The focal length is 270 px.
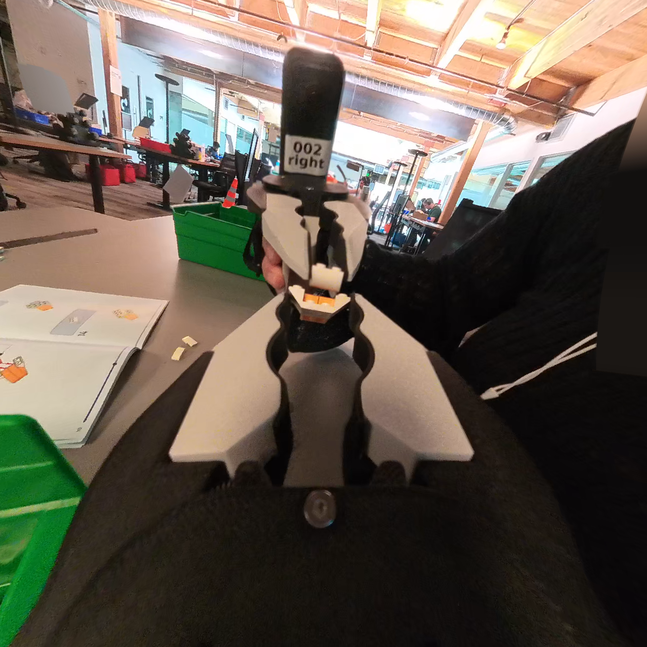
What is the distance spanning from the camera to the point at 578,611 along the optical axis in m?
0.042

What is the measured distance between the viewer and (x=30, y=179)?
369.5cm

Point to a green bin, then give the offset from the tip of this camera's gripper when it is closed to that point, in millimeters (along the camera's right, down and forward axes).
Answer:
[210, 238], offset (-224, -153, 384)

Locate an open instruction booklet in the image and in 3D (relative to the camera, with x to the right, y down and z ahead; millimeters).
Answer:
(70, 350), at (-238, 25, 255)

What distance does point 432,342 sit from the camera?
14.55 inches

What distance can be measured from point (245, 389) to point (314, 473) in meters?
0.184

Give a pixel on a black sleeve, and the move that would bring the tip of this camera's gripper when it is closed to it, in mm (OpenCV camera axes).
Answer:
(490, 252), offset (198, -69, 169)

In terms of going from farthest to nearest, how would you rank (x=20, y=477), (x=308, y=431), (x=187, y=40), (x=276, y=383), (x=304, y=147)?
(x=187, y=40)
(x=308, y=431)
(x=304, y=147)
(x=20, y=477)
(x=276, y=383)

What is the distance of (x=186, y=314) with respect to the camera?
0.391 metres

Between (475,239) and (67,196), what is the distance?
4823 mm

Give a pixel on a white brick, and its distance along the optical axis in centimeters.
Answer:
[326,279], 13.3 centimeters

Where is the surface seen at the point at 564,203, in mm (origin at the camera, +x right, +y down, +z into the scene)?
(228, -113, 256)

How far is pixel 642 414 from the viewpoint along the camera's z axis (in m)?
0.136

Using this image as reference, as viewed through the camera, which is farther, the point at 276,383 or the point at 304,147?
the point at 304,147

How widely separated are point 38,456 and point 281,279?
179 mm

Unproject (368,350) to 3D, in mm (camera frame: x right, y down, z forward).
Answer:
(16, 10, 99)

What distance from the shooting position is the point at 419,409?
0.074 metres

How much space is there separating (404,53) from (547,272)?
662.4 cm

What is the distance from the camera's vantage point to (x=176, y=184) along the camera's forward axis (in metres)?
3.901

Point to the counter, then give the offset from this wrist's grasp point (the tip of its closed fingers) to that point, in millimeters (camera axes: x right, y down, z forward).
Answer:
(140, 255), offset (-361, -118, 382)

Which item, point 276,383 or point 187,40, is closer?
point 276,383

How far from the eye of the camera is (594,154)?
0.244 meters
